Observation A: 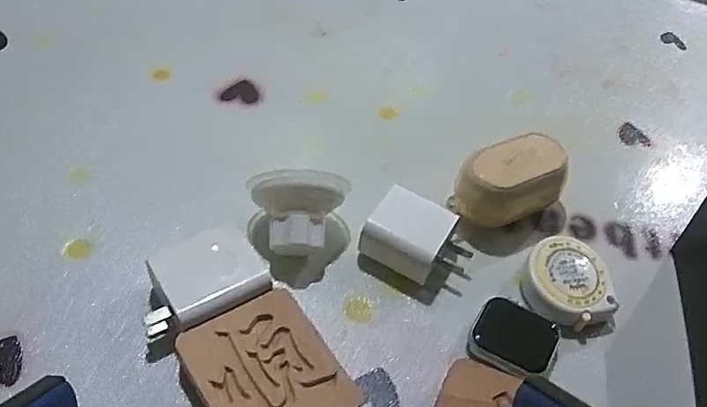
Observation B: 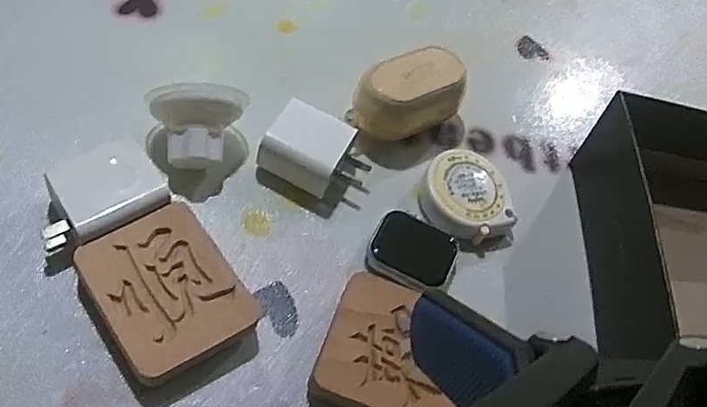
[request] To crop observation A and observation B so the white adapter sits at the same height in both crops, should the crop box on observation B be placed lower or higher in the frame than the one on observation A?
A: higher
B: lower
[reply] A
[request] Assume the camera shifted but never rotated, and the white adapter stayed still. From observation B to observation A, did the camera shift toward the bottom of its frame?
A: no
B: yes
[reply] A
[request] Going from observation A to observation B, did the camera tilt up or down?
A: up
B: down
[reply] B
